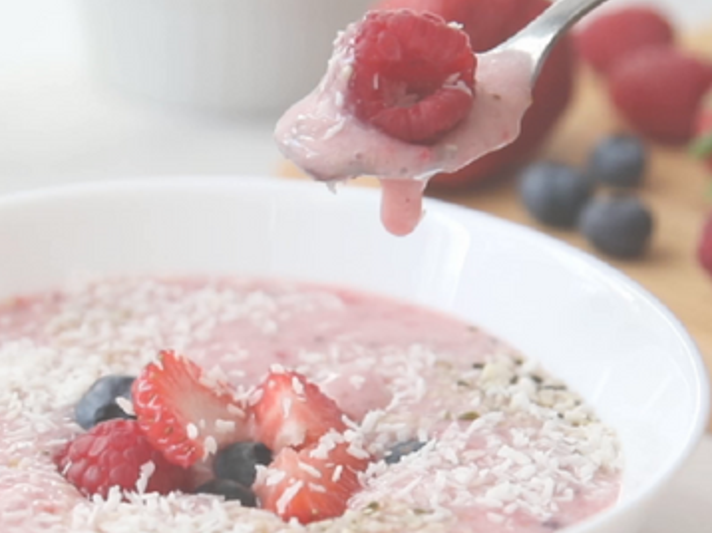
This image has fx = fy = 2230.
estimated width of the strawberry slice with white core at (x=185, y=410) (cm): 1.8
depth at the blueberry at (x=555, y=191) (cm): 49.0
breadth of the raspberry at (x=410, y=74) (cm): 2.1
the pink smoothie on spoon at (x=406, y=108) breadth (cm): 4.1
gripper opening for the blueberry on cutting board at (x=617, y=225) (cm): 1.6
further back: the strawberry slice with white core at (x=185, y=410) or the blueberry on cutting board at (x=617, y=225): blueberry on cutting board
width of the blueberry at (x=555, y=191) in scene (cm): 1.5
